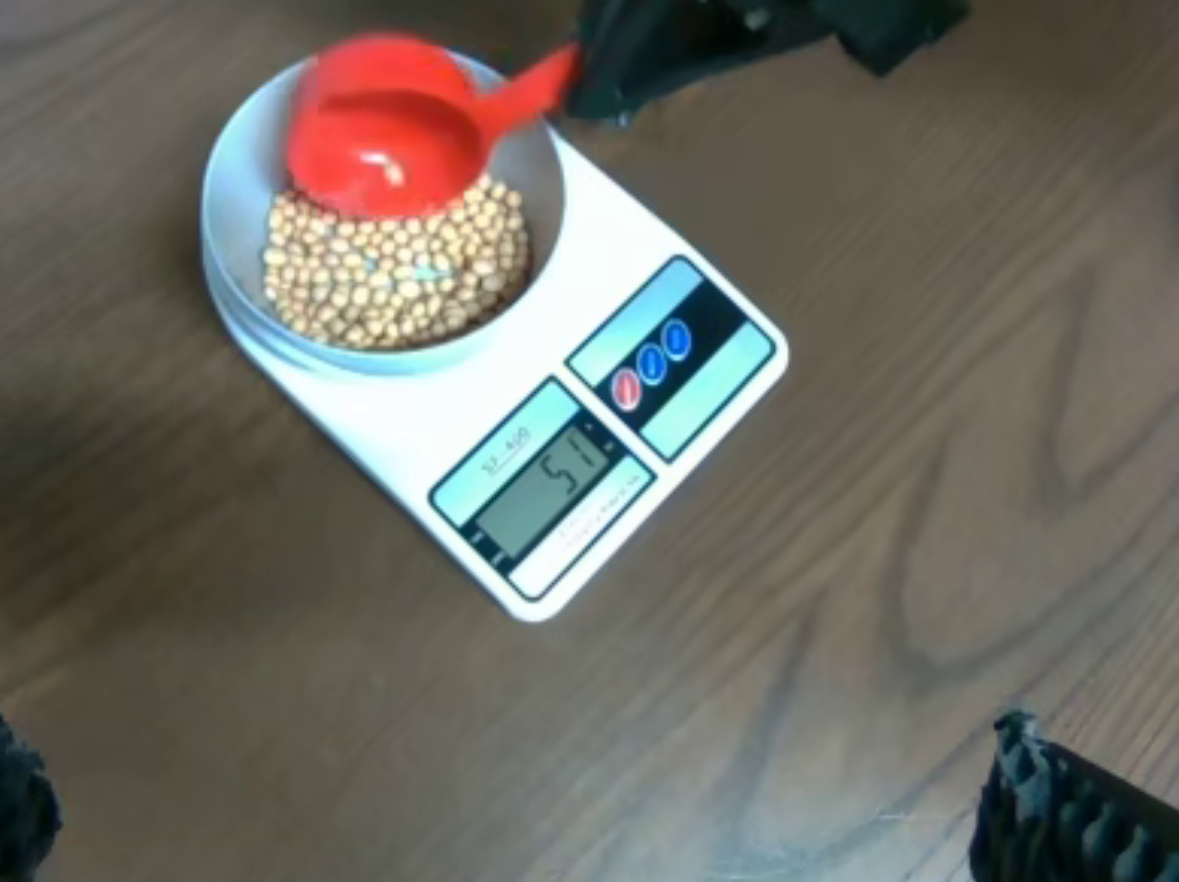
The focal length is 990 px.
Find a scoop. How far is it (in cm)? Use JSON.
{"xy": [395, 125], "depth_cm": 30.8}
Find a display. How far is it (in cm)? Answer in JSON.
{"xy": [544, 492], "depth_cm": 35.9}
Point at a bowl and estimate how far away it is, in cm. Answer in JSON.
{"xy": [247, 174], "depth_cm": 34.3}
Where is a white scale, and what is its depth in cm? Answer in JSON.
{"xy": [528, 428], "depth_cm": 36.5}
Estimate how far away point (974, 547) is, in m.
0.378
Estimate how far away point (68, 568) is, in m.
0.360
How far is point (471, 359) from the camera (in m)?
0.366
